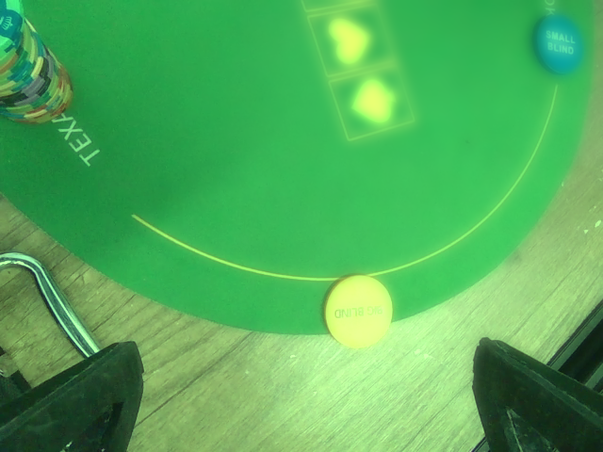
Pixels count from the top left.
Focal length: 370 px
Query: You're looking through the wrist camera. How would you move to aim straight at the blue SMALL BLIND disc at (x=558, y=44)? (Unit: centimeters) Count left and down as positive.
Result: (-20.8, -8.3)
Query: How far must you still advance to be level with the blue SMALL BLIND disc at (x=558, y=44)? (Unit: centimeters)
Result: 26.6
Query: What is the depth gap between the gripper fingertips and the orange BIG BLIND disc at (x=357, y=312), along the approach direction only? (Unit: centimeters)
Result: 12.9
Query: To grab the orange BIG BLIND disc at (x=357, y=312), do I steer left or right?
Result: right
